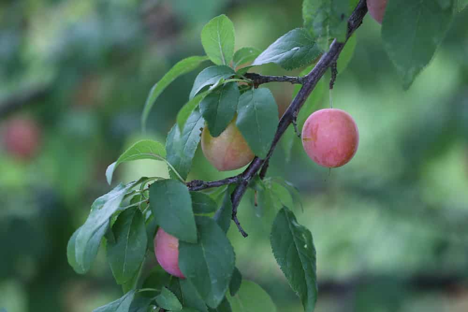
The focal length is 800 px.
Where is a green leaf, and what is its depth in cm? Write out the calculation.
Position in the image: (208, 261)
Edge pixels: (204, 216), (212, 307)
Size in the image = sqrt((212 - 204)^2 + (307 - 216)^2) = 91 px
True size ≈ 4.4 cm
Distance from the camera = focal length * true size / size in the image = 800 * 4.4 / 91 = 38.7 cm
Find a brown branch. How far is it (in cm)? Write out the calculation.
Position in the image: (272, 79)
Edge pixels: (245, 77), (303, 80)
Size in the image = sqrt((303 - 245)^2 + (80 - 77)^2) = 58 px
True size ≈ 3.1 cm
Distance from the camera = focal length * true size / size in the image = 800 * 3.1 / 58 = 42.8 cm
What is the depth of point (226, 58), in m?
0.434
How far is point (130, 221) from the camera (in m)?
0.403
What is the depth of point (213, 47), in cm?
43.5
